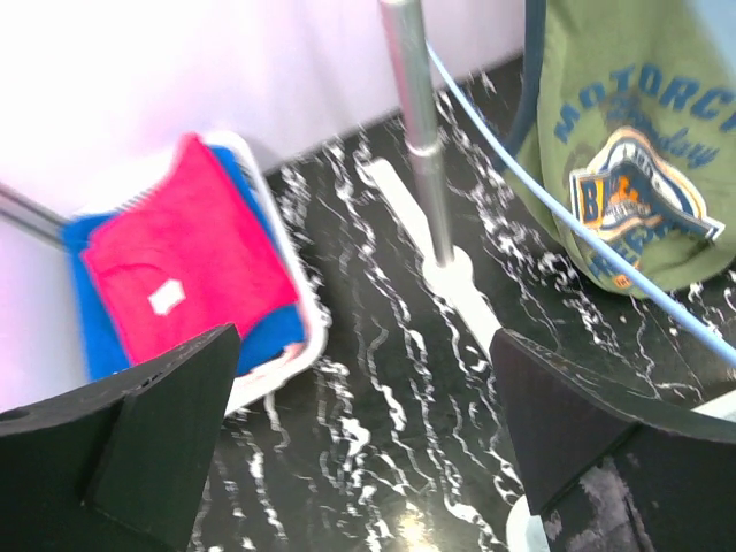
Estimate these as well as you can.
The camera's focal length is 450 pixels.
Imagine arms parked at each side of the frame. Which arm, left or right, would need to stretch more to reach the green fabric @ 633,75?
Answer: Left
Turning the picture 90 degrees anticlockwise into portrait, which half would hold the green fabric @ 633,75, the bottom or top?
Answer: Top
